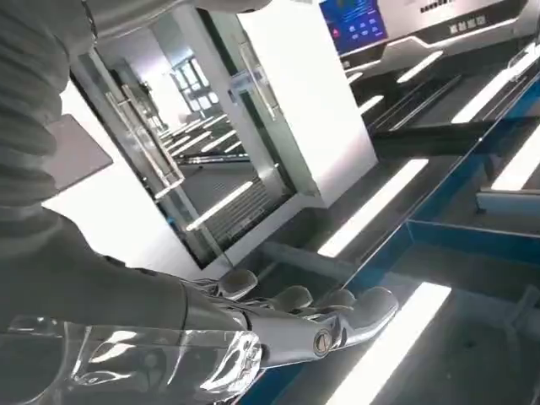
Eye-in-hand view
Looking at the spot at pixel column 515, row 123 and the spot at pixel column 460, row 45, what sits nearer the lens is the spot at pixel column 515, row 123.
The z-distance from the camera to the spot at pixel column 290, row 76 is 3.3 m.
Ranking the spot at pixel column 375, row 388 and the spot at pixel column 343, row 148 by depth, the farther comes out as the spot at pixel column 343, row 148.
Looking through the camera, the spot at pixel column 275, row 94 is about 3.3 m away.
The depth at the spot at pixel column 345, row 20 is 8.0 m.
The vector from the spot at pixel column 290, row 76 to the spot at pixel column 345, row 20 has a length of 5.6 m.
